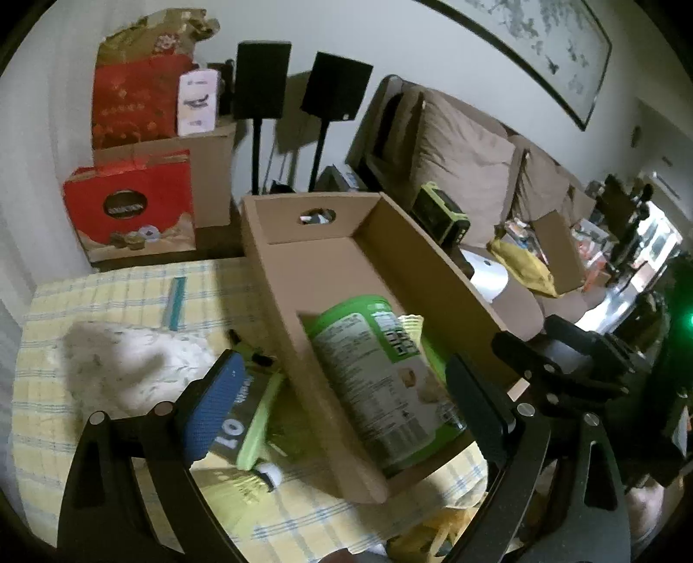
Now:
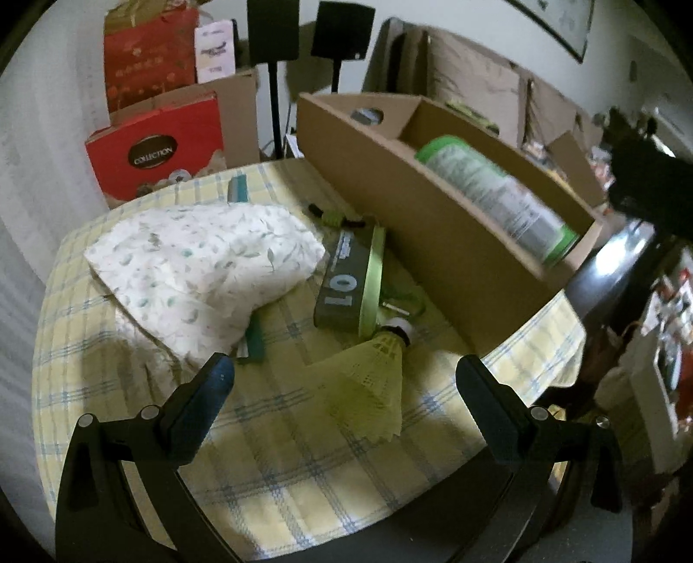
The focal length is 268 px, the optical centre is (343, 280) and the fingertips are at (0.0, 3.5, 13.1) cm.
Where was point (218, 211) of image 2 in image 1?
[144, 341]
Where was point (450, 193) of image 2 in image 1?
[315, 391]
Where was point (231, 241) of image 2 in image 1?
[150, 375]
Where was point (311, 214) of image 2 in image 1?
[231, 339]
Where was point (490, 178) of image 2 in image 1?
[377, 366]
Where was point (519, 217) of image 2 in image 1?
[390, 416]
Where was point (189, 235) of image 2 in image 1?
[120, 364]
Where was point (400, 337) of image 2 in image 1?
[264, 481]
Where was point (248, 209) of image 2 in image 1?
[167, 343]
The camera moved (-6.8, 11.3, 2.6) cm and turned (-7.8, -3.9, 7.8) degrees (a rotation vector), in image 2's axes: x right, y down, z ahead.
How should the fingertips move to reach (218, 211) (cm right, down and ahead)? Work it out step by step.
Same point in image 1: (144, 341)
Lens distortion: too large to triangulate
Depth by eye ≈ 19.5 cm
Right of the camera ≈ -10.2 cm
Down from the camera ≈ -5.5 cm
From the fingertips = (right, down, depth) - fingertips = (-10.2, -5.5, 19.5) - (0.0, 3.5, 13.1) = (-10.2, -9.0, 6.4) cm
Would the fingertips close on that exact spot? no
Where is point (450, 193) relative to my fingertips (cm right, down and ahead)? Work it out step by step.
Same point in image 1: (315, 391)
Lens distortion: too large to triangulate
Depth by eye ≈ 16.3 cm
Right of the camera ≈ 7.2 cm
Down from the camera ≈ -5.8 cm
From the fingertips = (right, down, depth) - fingertips = (7.2, -5.8, 16.3) - (0.0, 3.5, 13.1) = (7.2, -9.3, 3.2) cm
Would the fingertips close on that exact spot? no
